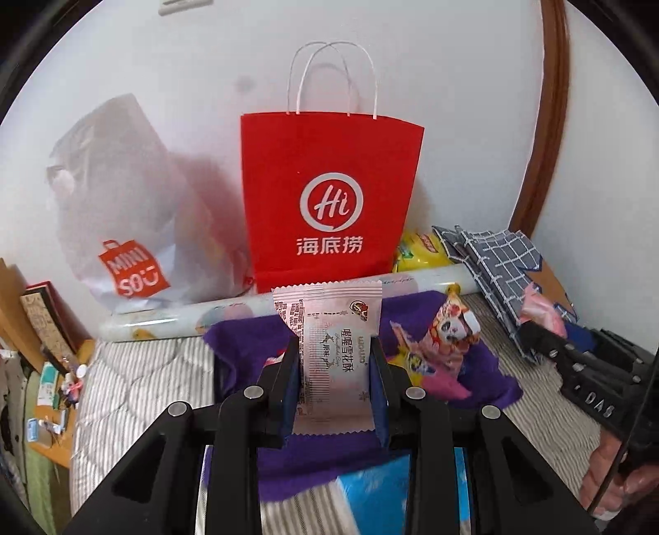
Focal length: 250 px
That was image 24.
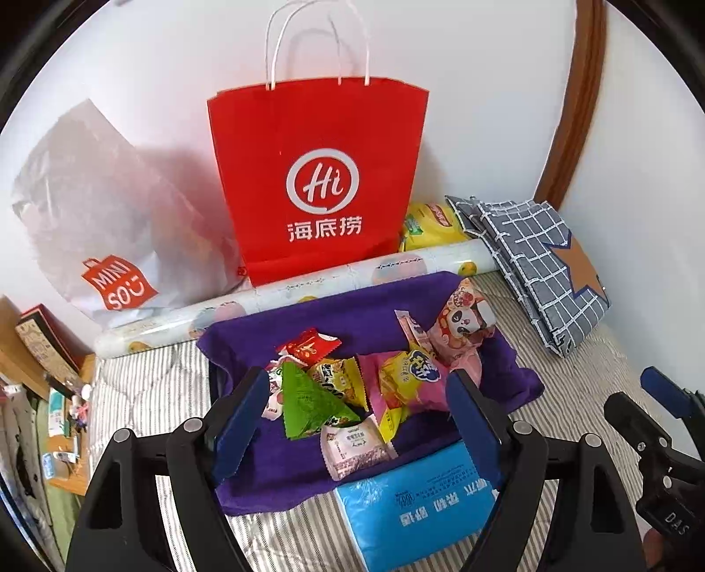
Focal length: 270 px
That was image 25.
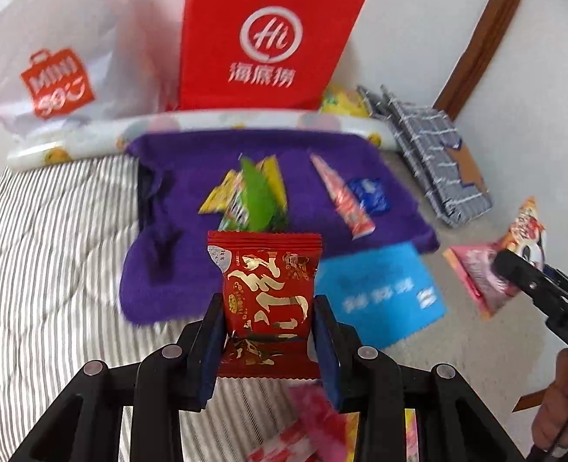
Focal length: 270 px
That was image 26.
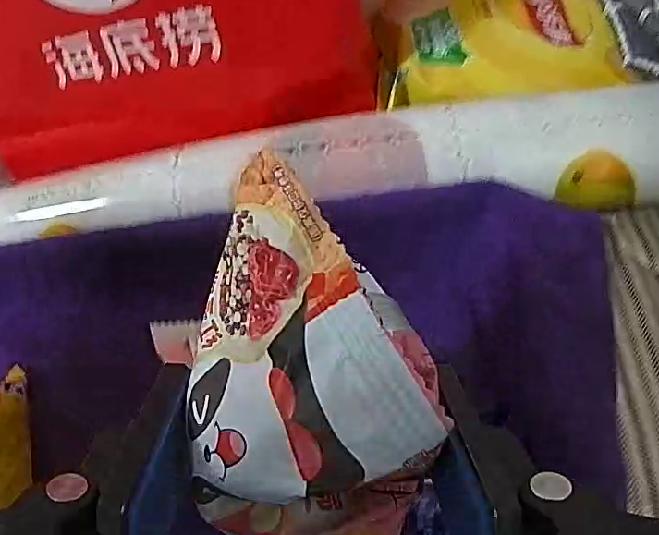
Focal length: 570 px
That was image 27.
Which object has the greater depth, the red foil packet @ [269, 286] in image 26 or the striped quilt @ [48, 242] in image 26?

the striped quilt

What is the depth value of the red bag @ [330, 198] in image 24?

316 millimeters

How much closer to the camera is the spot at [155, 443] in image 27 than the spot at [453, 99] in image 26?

491 millimeters

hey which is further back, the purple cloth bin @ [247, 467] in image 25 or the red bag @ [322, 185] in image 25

the red bag

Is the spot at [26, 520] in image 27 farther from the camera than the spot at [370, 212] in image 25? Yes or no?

no

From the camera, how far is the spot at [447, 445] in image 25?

203 millimeters

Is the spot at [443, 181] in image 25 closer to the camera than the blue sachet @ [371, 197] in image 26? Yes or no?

no

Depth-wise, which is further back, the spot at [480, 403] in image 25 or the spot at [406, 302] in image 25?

the spot at [406, 302] in image 25

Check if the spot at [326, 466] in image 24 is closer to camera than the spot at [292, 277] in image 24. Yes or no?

yes

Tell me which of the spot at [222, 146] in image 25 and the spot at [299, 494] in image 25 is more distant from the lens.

the spot at [222, 146] in image 25

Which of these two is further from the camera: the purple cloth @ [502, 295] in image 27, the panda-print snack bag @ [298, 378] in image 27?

the purple cloth

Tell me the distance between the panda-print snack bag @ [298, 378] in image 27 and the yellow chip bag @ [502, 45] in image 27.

247 millimeters

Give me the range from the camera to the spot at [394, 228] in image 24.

365 millimeters

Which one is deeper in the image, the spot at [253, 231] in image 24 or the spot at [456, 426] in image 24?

the spot at [253, 231] in image 24

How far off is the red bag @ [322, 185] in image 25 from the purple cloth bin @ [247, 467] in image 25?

313 millimeters

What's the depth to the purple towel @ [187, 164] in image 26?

304 millimeters

